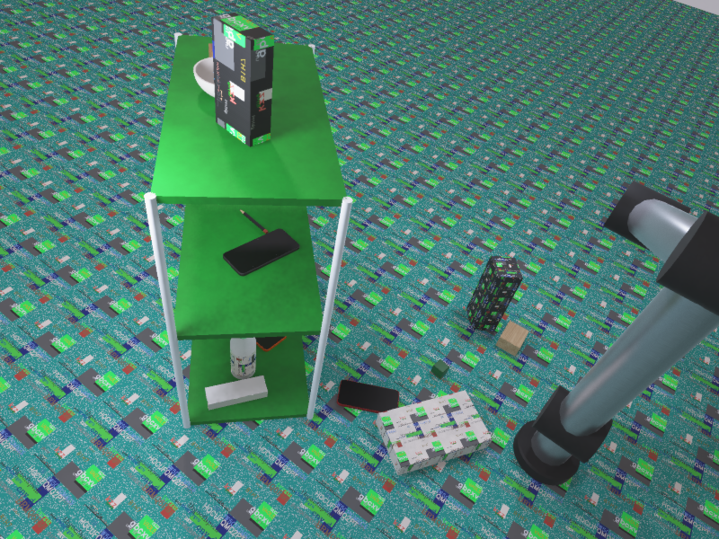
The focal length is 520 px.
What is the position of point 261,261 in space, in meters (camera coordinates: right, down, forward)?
(-0.195, -0.015, 1.044)

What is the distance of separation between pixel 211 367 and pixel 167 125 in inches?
24.03

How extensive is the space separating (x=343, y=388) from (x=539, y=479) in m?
0.47

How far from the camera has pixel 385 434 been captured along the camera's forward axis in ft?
3.77

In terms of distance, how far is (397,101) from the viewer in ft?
7.57

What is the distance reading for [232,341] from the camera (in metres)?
1.14

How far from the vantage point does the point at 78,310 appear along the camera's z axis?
1.28 m

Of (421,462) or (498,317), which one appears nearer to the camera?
(421,462)

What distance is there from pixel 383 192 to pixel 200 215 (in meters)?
0.82

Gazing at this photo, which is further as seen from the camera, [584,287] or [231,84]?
[584,287]

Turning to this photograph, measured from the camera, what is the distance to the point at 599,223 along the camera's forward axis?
74.37 inches

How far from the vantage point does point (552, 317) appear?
1519mm

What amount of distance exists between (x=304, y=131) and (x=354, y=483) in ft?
2.35

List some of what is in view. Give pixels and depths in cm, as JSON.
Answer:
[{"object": "box", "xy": [243, 77], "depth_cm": 73.1}, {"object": "block", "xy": [235, 392], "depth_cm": 115.4}]

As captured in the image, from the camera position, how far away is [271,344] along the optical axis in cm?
127.6

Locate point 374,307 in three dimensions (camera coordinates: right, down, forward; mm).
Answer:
(41, 105, 1439)

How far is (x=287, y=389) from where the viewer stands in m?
1.21

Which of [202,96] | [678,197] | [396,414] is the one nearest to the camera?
[202,96]
